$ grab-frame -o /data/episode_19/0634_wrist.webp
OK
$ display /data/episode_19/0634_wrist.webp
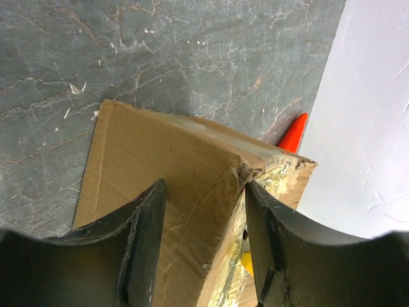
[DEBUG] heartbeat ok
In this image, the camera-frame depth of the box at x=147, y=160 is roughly 0.166 meters.
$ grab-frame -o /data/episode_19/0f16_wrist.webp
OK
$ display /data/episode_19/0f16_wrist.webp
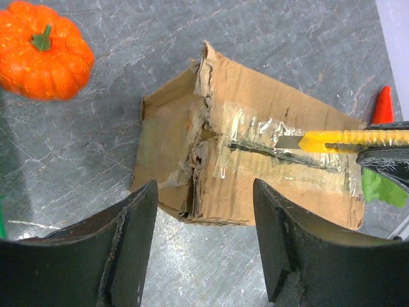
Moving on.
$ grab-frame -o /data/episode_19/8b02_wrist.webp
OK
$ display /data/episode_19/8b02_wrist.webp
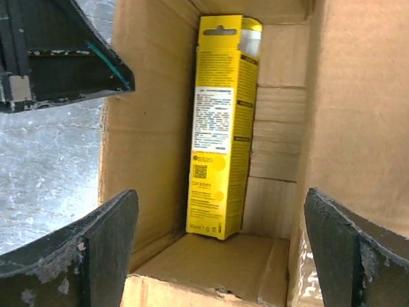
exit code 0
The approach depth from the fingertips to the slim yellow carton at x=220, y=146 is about 0.108 meters.
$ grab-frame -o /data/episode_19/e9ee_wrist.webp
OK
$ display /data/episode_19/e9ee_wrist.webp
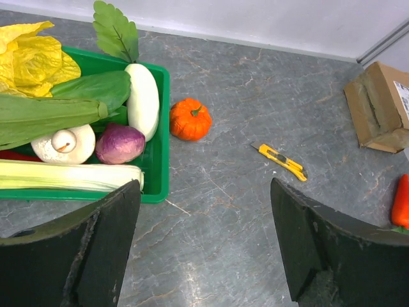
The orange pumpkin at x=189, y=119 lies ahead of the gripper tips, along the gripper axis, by 0.251 meters.
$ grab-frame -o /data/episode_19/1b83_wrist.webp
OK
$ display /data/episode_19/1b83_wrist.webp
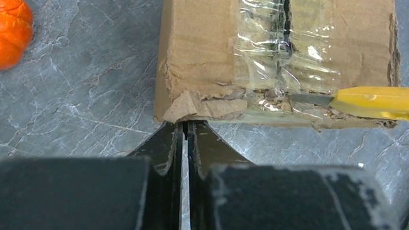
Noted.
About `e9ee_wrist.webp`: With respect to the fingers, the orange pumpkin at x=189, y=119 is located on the left.
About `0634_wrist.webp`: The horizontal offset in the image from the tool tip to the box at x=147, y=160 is 0.038 meters left.
